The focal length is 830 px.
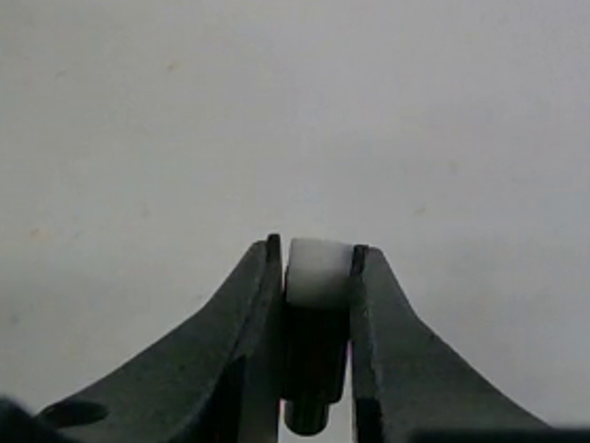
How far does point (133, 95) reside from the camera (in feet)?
1.352

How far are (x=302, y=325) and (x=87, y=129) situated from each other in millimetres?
275

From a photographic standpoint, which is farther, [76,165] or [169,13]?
[169,13]

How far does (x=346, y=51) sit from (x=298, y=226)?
0.115 metres

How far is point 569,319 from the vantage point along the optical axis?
69.9 centimetres

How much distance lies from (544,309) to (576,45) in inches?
9.05

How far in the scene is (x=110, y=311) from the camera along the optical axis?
40.9cm

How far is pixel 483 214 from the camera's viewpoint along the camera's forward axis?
61.1 centimetres

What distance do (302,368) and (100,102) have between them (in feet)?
0.909

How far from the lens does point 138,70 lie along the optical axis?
1.355 ft

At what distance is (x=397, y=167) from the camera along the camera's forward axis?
0.545 m

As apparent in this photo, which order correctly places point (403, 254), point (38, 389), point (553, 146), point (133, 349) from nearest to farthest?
point (38, 389)
point (133, 349)
point (403, 254)
point (553, 146)

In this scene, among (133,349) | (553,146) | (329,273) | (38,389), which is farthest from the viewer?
(553,146)

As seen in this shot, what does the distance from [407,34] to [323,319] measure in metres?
0.430

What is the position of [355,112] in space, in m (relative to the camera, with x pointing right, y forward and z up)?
(0.038, 0.515, 0.068)

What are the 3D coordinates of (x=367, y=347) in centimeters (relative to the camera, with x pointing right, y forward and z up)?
(0.9, 9.8, -1.5)

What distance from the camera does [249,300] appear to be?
115 mm

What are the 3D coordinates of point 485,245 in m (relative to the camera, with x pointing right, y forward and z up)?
(0.144, 0.614, -0.018)

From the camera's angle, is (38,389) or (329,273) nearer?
(329,273)

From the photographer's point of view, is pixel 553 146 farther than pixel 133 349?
Yes

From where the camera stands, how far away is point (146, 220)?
0.420 m

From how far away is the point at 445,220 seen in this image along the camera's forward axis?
1.901ft

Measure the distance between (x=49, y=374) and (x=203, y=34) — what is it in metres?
0.186
